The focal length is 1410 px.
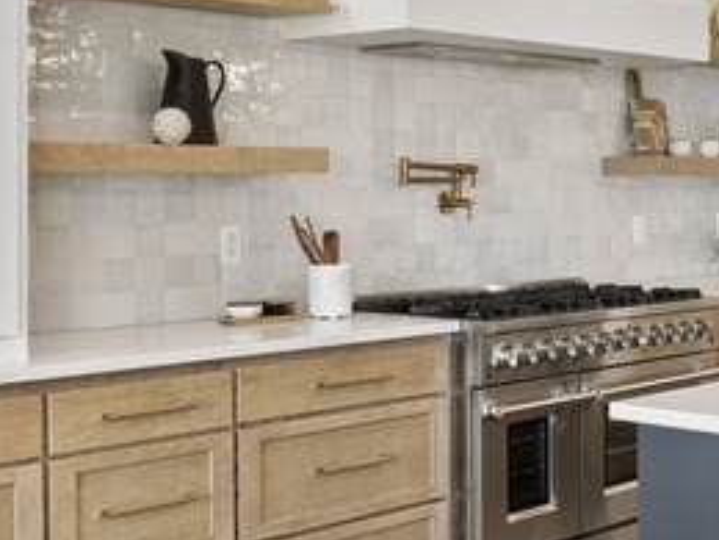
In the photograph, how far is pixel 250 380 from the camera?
11.5 ft

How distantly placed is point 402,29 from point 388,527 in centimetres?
137

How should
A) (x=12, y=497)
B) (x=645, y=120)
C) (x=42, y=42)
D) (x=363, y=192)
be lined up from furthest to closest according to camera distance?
1. (x=645, y=120)
2. (x=363, y=192)
3. (x=42, y=42)
4. (x=12, y=497)

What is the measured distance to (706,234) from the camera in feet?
19.3

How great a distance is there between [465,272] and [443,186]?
1.00 ft

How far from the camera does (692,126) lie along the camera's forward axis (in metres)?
5.79

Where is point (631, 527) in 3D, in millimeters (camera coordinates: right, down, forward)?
(867, 821, 4432)

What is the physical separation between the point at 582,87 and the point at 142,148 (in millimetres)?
2116

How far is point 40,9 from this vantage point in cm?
377

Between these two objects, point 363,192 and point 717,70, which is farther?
point 717,70

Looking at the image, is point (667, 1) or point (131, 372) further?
point (667, 1)

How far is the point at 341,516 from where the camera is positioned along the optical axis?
3.70 metres

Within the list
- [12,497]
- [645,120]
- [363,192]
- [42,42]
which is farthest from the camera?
[645,120]

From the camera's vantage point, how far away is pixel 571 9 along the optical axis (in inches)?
176

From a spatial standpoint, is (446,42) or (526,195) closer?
(446,42)

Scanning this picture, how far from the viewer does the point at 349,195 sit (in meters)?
4.48

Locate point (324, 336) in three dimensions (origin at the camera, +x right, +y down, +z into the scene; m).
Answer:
(-0.08, 0.17, 3.64)

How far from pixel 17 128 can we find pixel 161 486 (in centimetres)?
86

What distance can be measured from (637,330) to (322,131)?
1.16 m

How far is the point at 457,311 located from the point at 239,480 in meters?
0.95

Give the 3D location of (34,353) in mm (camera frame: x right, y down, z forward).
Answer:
(-723, 188, 3331)

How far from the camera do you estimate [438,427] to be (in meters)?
3.95

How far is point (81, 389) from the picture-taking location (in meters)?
3.18
